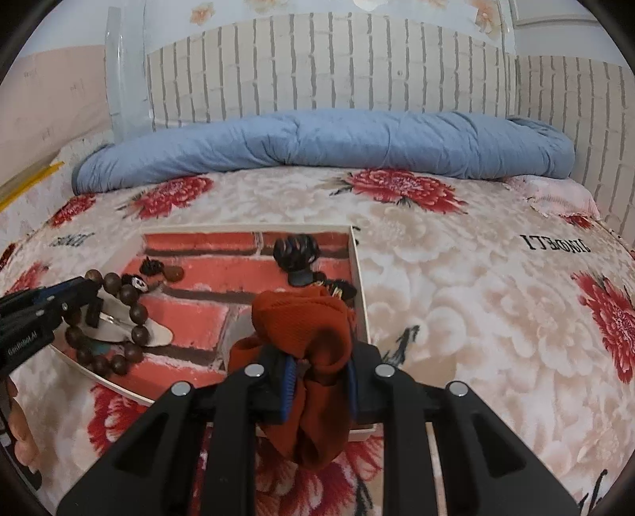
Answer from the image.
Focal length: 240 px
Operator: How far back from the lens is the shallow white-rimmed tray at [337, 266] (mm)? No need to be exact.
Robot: 281
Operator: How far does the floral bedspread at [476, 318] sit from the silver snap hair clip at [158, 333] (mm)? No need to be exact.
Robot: 312
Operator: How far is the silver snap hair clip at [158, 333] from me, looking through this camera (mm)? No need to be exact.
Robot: 188
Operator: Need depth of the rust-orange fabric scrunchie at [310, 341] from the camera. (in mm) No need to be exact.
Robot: 87
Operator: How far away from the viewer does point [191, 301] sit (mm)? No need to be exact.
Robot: 236
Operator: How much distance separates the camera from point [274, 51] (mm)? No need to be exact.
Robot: 727
